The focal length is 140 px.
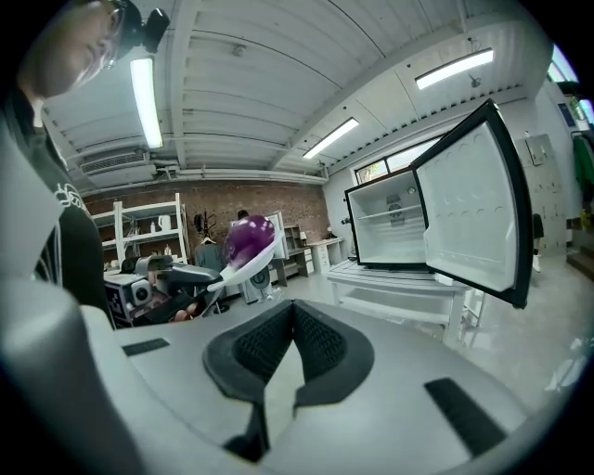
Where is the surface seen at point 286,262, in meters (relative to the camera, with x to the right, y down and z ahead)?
(-0.249, 0.691, 3.241)

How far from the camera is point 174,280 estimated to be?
165 mm

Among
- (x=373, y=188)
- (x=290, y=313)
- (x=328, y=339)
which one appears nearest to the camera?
(x=328, y=339)

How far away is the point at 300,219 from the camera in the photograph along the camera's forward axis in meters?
3.689

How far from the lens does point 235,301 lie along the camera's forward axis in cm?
230.6

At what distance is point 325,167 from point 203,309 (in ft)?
14.317

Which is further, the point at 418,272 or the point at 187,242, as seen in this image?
the point at 187,242

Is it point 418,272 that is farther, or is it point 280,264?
point 280,264

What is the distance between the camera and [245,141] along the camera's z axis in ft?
6.748

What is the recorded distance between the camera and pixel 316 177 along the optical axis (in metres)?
3.668

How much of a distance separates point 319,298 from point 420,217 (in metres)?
1.793

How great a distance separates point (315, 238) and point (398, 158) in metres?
2.952

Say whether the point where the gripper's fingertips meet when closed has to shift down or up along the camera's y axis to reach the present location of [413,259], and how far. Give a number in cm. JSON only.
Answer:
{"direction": "down", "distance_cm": 7.3}

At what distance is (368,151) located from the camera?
2896 millimetres

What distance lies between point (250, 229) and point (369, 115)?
2.973 metres

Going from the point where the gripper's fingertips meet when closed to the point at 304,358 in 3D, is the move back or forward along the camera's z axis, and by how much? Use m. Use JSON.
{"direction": "back", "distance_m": 0.023}

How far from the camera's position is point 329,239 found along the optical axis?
368.8 cm

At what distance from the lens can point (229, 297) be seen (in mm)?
2487

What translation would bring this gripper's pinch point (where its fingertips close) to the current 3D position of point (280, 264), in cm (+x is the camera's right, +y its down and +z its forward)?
(-32.7, 61.3, 273.5)

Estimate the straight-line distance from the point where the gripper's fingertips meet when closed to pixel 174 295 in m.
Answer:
0.208

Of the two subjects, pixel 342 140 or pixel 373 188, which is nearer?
pixel 373 188

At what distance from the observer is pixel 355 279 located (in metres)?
0.662

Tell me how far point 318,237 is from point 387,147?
9.398 ft

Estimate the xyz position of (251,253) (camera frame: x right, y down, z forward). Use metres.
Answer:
(-0.048, 0.022, 0.143)

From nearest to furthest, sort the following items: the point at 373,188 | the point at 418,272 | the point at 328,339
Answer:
1. the point at 328,339
2. the point at 418,272
3. the point at 373,188

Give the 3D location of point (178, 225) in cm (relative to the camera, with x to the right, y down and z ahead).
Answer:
(-165.1, -9.4, 162.0)

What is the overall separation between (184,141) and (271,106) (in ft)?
4.842
